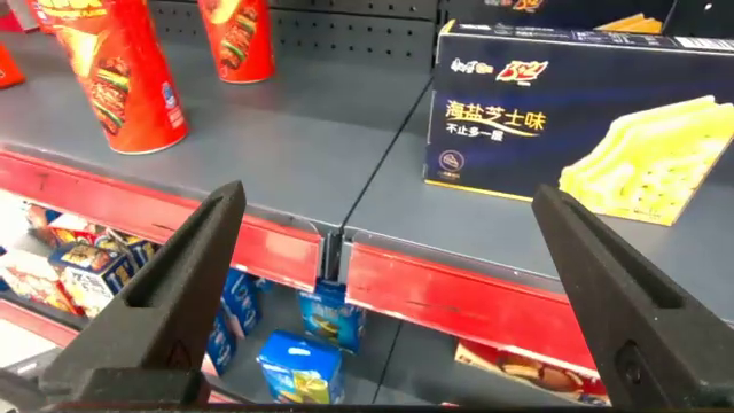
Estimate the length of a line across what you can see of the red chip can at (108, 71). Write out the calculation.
True size ≈ 6.2 cm
Endpoints: (79, 81), (162, 53)
Size in the image = √((162 - 79)² + (81 - 53)²) = 88 px
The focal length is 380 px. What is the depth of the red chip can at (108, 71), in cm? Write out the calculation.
Depth = focal length · true size / size in the image = 380 · 6.2 / 88 = 26.8 cm
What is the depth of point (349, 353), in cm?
62.3
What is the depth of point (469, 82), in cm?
23.5
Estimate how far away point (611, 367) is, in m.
0.084
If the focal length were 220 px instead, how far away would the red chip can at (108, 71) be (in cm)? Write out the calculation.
Depth = focal length · true size / size in the image = 220 · 6.2 / 88 = 15.5 cm
